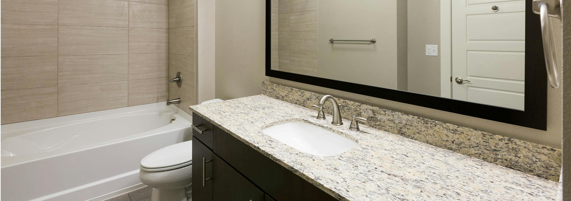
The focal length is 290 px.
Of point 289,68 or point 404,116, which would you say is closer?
point 404,116

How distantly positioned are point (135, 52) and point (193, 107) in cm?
172

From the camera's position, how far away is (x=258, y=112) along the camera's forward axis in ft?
4.79

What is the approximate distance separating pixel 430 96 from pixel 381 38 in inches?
12.6

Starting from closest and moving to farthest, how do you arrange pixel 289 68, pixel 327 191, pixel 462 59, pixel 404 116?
pixel 327 191 < pixel 462 59 < pixel 404 116 < pixel 289 68

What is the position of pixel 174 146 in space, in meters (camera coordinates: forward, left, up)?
(2.04, 0.79, -0.33)

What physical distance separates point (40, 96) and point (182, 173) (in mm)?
1647

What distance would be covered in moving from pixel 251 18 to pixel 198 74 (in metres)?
0.73

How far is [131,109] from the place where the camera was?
2912mm

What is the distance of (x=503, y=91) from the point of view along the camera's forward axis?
0.87m

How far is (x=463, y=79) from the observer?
955 millimetres

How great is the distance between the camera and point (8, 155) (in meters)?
2.12

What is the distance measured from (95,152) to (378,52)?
2.04 meters

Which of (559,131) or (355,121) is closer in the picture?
(559,131)

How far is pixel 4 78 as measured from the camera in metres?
2.29

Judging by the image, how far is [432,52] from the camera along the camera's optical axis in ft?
3.37

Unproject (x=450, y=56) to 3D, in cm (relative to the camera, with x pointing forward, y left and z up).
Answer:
(97, -56, 15)

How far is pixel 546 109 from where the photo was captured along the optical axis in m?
0.80

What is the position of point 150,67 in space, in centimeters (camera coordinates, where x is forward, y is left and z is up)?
(298, 140, 34)

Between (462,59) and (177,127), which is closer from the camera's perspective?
(462,59)

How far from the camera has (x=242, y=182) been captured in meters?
1.15

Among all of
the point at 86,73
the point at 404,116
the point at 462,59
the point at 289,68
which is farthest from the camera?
the point at 86,73

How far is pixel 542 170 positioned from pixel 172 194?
6.29 ft
